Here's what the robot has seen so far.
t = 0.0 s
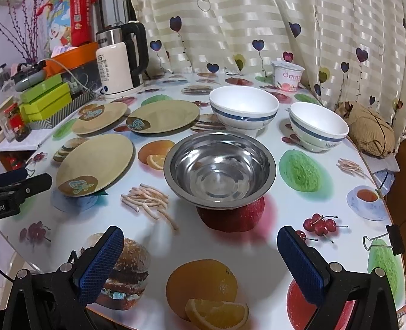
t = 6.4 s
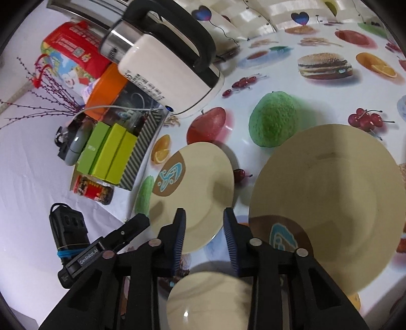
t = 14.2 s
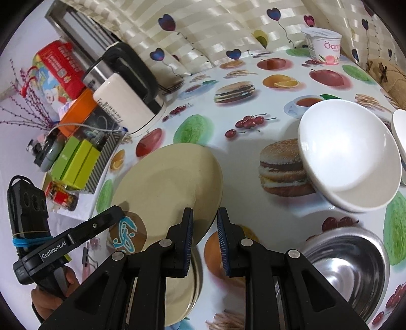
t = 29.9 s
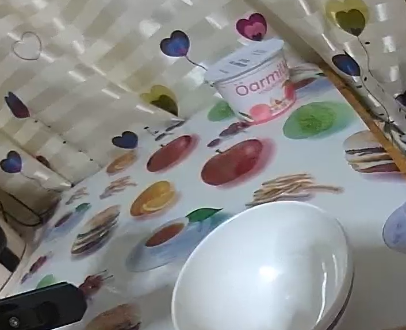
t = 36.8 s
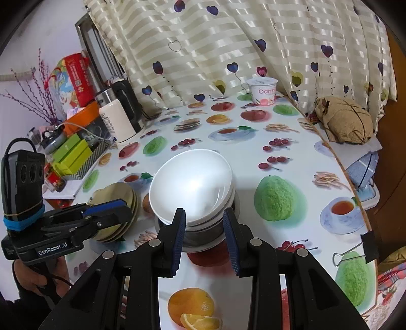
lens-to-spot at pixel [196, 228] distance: 16.3 cm
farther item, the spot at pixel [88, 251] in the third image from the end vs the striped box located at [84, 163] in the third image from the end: The striped box located at [84, 163] in the third image from the end
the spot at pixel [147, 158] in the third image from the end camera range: 20.1 cm
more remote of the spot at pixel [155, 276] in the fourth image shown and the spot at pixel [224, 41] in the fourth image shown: The spot at pixel [224, 41] in the fourth image shown
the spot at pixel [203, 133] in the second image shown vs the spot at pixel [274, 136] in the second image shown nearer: The spot at pixel [274, 136] in the second image shown
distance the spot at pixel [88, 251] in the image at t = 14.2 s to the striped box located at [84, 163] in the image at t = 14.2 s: 27.3 cm
